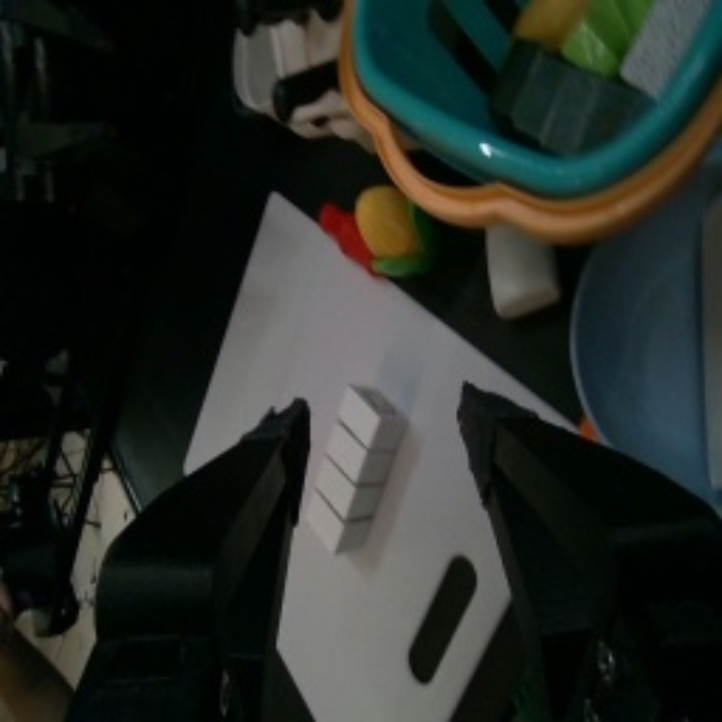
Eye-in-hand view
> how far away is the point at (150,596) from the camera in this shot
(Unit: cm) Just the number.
7.1
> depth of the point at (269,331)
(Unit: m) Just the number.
0.458
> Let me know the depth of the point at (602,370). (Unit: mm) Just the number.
239
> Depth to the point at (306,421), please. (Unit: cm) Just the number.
14.2
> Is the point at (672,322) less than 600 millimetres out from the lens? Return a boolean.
true
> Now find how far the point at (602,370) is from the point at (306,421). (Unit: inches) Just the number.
7.0
